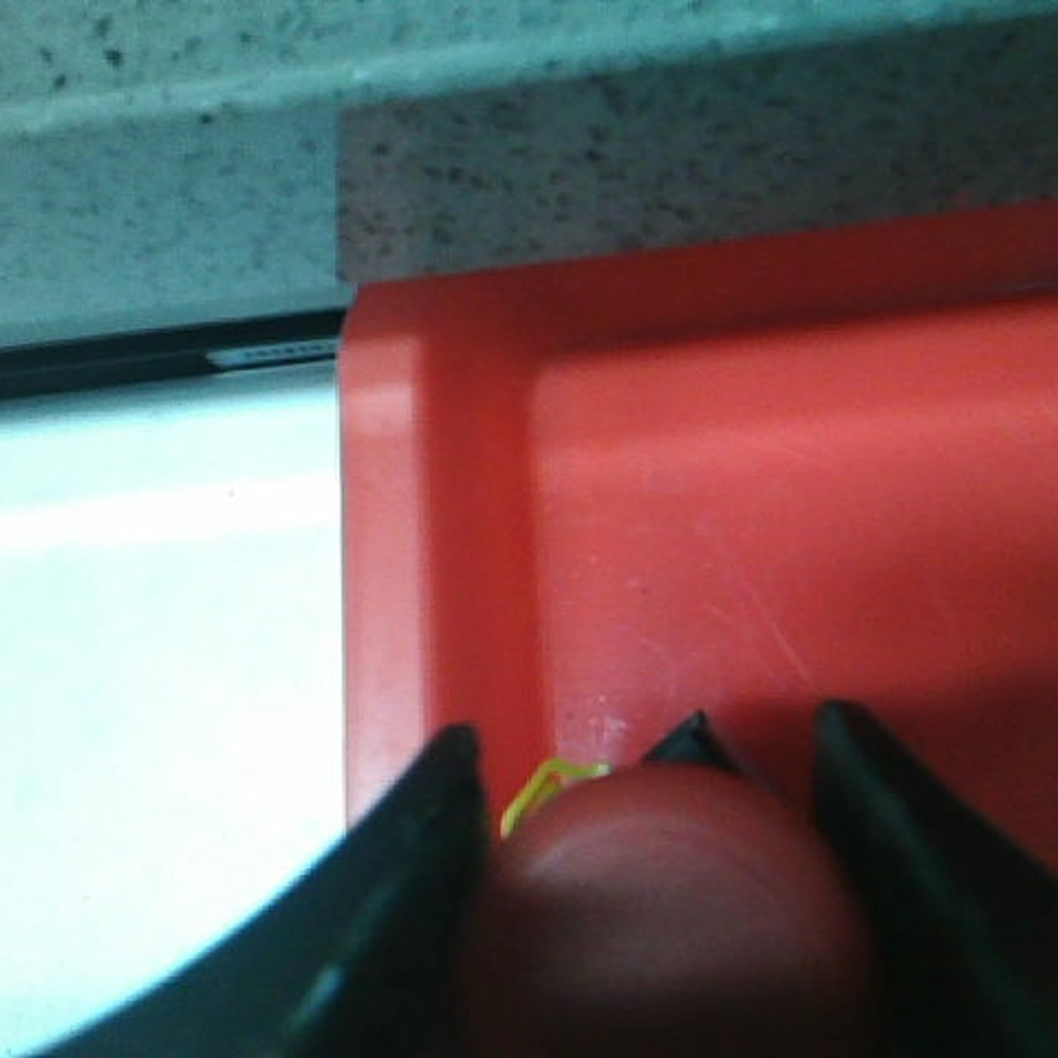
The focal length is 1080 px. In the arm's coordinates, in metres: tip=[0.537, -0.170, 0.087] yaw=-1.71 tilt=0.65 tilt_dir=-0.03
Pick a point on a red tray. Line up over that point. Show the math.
Red tray: pixel (757, 479)
Going straight down, the gripper lands at: (666, 801)
Gap right in the picture ~ 0.013 m
Gap up in the picture ~ 0.053 m
Picture right, in the arm's axes = (cos(yaw), sin(yaw)) = (cos(-1.71), sin(-1.71)) = (-0.139, -0.990)
Picture up, in the arm's axes = (-sin(yaw), cos(yaw)) = (0.990, -0.139)
Move = gap right * picture right + gap up * picture up = 0.013 * (-0.139, -0.990) + 0.053 * (0.990, -0.139) = (0.051, -0.020) m
Goal = tip + move = (0.537, -0.170) + (0.051, -0.020) = (0.588, -0.190) m
Length of the move = sqrt(0.051**2 + (-0.020)**2) = 0.055 m
Lined up already (within 0.02 m)? 0.055 >= 0.02, so no
